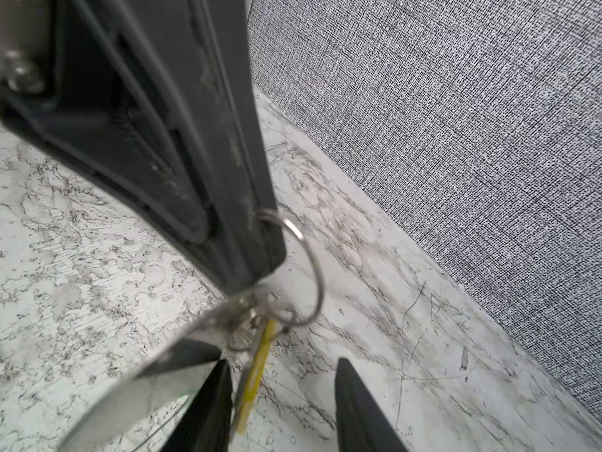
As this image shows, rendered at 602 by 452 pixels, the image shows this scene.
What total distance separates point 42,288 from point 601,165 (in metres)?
0.71

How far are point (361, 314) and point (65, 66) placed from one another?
0.39m

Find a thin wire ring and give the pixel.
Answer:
(308, 269)

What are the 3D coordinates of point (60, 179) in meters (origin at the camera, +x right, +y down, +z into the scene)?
(-0.286, -0.052, 0.314)

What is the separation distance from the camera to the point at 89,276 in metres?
0.27

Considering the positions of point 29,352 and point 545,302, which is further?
point 545,302

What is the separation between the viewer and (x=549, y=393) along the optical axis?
0.47 m

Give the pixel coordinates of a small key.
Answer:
(243,337)

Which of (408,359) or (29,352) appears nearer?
(29,352)

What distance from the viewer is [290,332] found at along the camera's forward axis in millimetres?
330

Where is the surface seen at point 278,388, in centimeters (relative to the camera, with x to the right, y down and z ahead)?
(-2.4, 15.1, 28.5)

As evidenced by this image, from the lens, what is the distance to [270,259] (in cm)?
6.0

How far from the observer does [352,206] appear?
570 millimetres

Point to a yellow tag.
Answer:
(256, 381)

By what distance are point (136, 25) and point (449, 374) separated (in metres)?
0.48

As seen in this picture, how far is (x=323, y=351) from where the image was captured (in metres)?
0.33

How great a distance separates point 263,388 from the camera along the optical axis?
0.28 metres

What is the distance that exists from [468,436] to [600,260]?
0.34 m

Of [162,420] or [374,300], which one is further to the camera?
[374,300]

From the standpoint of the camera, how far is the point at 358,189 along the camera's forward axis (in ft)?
2.06

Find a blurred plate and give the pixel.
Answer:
[139, 389]
